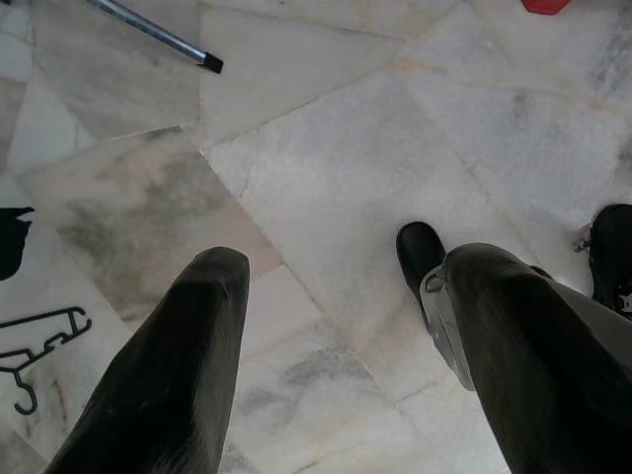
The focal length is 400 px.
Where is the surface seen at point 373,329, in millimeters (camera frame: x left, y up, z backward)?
(-85, -151, -653)

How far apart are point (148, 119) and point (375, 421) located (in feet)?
2.07

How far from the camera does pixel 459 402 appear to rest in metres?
0.64

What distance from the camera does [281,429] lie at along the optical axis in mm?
688

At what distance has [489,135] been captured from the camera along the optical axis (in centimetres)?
61.2

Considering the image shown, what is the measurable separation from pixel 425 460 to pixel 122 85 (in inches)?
31.62

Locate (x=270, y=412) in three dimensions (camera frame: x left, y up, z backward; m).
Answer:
(0.087, -0.302, -0.688)

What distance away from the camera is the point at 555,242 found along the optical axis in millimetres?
611

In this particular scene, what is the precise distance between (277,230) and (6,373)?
0.60 metres

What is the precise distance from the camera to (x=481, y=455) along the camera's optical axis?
64.6 centimetres

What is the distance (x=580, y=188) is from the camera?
602mm

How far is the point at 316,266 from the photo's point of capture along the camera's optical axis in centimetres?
65.8

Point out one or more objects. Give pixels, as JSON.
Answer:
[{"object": "thin black hanger", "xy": [75, 332]}]

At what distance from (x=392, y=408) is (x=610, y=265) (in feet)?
1.30

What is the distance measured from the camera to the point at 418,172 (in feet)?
2.06
